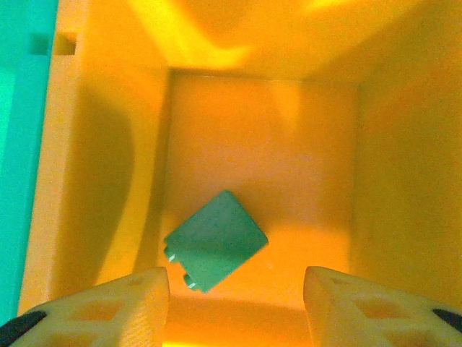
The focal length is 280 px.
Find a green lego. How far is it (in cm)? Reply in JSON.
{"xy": [220, 236], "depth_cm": 13.1}
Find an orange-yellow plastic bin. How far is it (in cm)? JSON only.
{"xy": [316, 108], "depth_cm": 14.6}
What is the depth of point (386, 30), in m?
0.099
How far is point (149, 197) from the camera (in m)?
0.132
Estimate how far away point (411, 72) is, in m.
0.098
